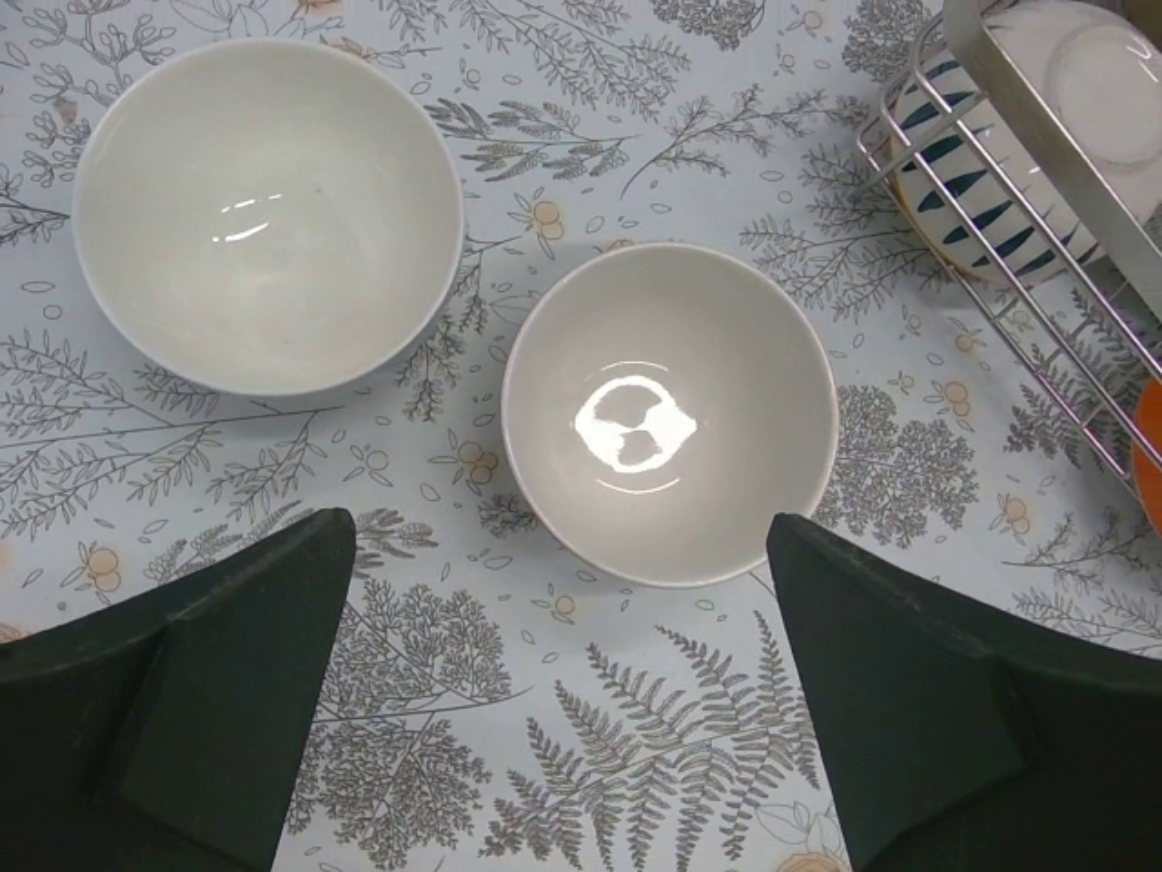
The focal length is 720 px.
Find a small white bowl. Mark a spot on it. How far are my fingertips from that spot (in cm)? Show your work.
Where the fingertips would meet: pixel (560, 529), depth: about 14.9 cm
Small white bowl: pixel (267, 209), depth: about 26.8 cm
Ahead = object depth - fingertip depth = 26.8 - 14.9 = 11.9 cm
Right of the fingertips: about -11.2 cm
Down from the fingertips: about -10.6 cm
Straight-line distance = sqrt(ahead^2 + right^2 + down^2) = sqrt(11.9^2 + (-11.2)^2 + (-10.6)^2) = 19.5 cm
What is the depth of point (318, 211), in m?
0.27
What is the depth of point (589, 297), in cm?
25.1
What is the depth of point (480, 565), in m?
0.28
